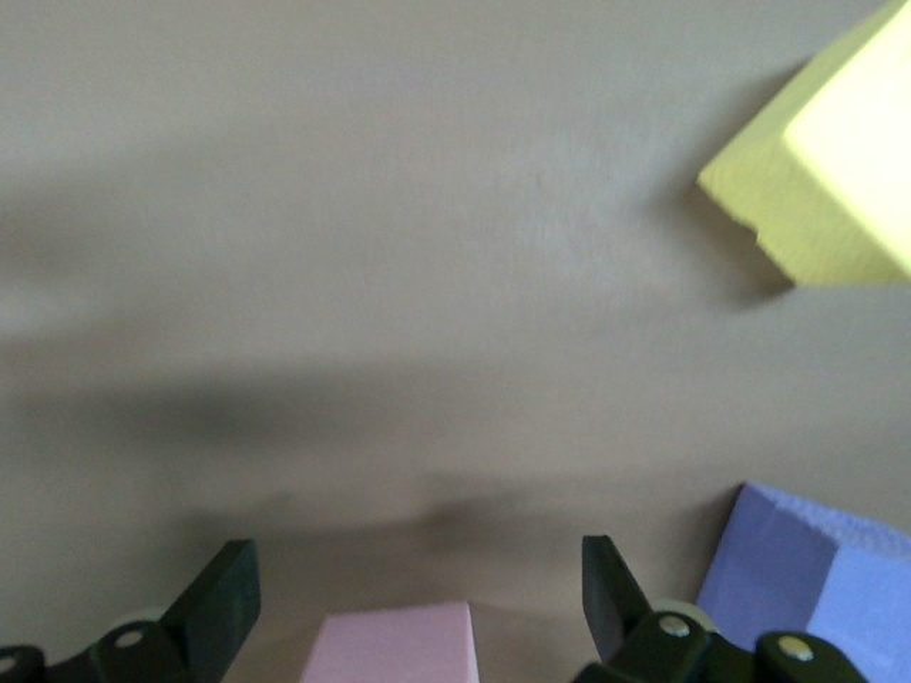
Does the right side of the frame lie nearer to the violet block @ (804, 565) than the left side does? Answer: Yes
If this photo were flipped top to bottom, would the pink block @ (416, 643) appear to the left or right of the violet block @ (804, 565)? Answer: Left
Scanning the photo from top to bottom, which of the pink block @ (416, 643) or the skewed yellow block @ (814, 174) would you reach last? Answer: The pink block
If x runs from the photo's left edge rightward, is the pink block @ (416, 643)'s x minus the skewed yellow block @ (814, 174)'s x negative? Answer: Yes
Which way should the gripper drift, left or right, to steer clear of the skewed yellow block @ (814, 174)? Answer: Left
